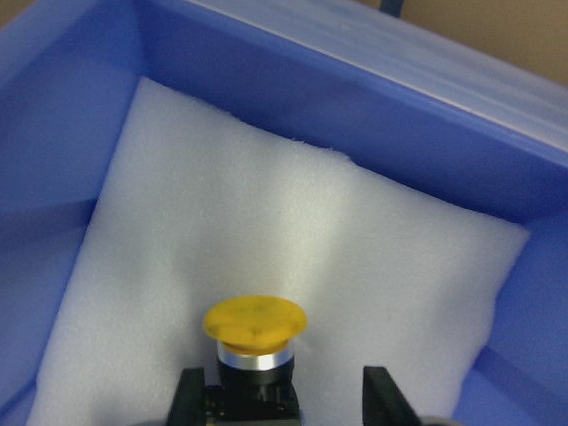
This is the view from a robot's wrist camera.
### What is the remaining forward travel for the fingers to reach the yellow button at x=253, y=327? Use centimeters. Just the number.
1.4

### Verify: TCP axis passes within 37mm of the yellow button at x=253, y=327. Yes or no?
Yes

